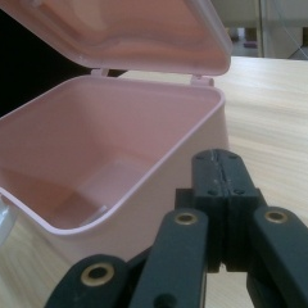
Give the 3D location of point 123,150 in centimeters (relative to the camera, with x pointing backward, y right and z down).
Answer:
(-39.2, -4.0, -0.4)

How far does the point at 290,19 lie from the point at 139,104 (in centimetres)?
158.0

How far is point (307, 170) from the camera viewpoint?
28.7cm

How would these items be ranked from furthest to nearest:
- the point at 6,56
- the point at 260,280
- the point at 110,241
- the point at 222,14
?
the point at 222,14 → the point at 6,56 → the point at 110,241 → the point at 260,280

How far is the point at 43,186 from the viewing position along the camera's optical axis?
1.149 feet

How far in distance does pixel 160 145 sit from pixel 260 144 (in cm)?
12.7

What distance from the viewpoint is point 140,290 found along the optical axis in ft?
0.162

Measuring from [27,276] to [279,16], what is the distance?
1752 millimetres

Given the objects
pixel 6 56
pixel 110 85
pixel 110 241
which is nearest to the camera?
pixel 110 241

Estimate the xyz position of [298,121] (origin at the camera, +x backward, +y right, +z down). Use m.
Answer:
(-0.355, 0.194, -0.044)

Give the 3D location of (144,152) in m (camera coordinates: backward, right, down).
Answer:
(-0.367, -0.011, -0.002)

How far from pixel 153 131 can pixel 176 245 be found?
0.899 feet

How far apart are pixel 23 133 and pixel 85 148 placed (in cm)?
7.6

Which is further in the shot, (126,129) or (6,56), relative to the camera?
(6,56)

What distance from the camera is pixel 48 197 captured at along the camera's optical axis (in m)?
0.357

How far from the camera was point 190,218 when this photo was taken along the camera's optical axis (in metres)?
0.071

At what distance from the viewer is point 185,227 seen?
6.6cm

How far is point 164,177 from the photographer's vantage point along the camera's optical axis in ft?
0.584

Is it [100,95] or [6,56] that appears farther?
[6,56]

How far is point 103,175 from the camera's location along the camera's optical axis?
1.278ft

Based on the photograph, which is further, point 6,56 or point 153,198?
point 6,56

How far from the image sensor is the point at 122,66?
32.0 cm

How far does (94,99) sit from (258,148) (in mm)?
212
